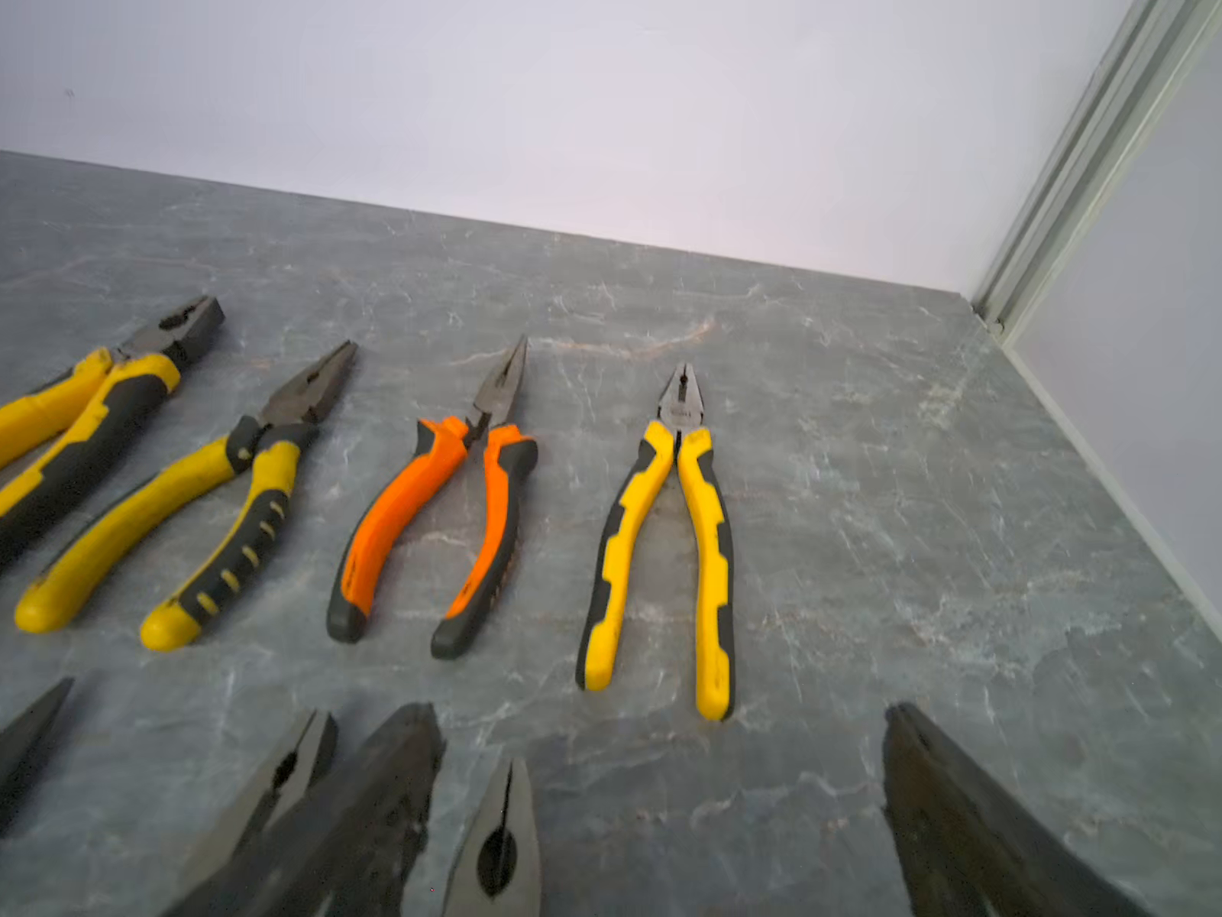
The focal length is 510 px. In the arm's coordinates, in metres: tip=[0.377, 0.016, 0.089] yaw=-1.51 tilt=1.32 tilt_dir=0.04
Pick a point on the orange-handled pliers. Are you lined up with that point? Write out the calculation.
Orange-handled pliers: at (442, 447)
Going straight down, the gripper lands at: (629, 855)
Error right in the picture ≈ -0.086 m
Error up in the picture ≈ 0.126 m
Picture right, in the arm's axes = (cos(yaw), sin(yaw)) = (cos(-1.51), sin(-1.51)) = (0.061, -0.998)
Picture up, in the arm's axes = (-sin(yaw), cos(yaw)) = (0.998, 0.061)
Move = error right · picture right + error up · picture up = -0.086 · (0.061, -0.998) + 0.126 · (0.998, 0.061) = (0.121, 0.094) m
Goal = tip + move = (0.377, 0.016) + (0.121, 0.094) = (0.498, 0.110) m
Length of the move = √(0.121² + 0.094²) = 0.153 m
Lined up (within 0.02 m)? 0.153 ≥ 0.02, so no
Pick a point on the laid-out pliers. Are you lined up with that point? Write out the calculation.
Laid-out pliers: at (101, 399)
Going straight down, the gripper lands at: (629, 855)
Error right in the picture ≈ -0.234 m
Error up in the picture ≈ 0.138 m
Picture right, in the arm's axes = (cos(yaw), sin(yaw)) = (cos(-1.51), sin(-1.51)) = (0.061, -0.998)
Picture up, in the arm's axes = (-sin(yaw), cos(yaw)) = (0.998, 0.061)
Move = error right · picture right + error up · picture up = -0.234 · (0.061, -0.998) + 0.138 · (0.998, 0.061) = (0.123, 0.242) m
Goal = tip + move = (0.377, 0.016) + (0.123, 0.242) = (0.500, 0.258) m
Length of the move = √(0.123² + 0.242²) = 0.271 m
Lined up (within 0.02 m)? 0.271 ≥ 0.02, so no
